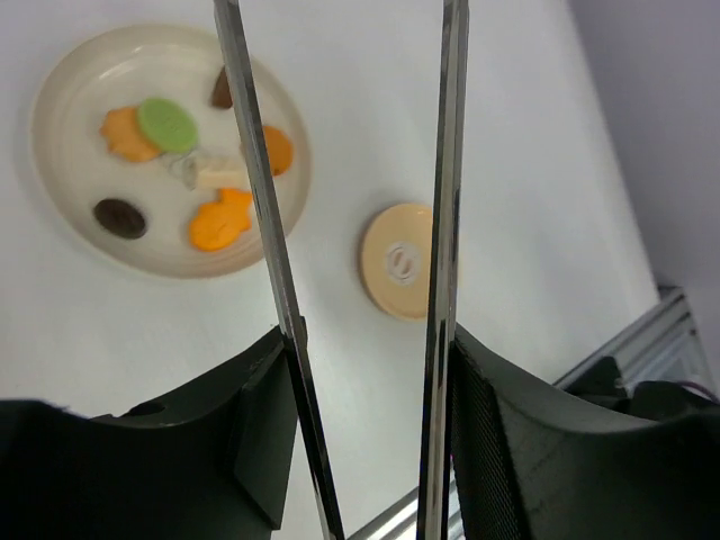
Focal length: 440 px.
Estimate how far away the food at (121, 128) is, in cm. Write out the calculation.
Actual size ≈ 4.0 cm
Edges: (111, 110), (141, 161)
Size in the image = √((141 − 111)² + (161 − 110)²) = 59 px
Distance = focal length × actual size / size in the image = 440 × 4.0 / 59 = 29.8 cm
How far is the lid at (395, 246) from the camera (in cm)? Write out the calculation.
Actual size ≈ 10.7 cm
Edges: (392, 315), (398, 205)
Size in the image = √((398 − 392)² + (315 − 205)²) = 110 px
Distance = focal length × actual size / size in the image = 440 × 10.7 / 110 = 42.8 cm
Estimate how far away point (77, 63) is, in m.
0.30
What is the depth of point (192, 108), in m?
0.35
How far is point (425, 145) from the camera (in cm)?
46.6
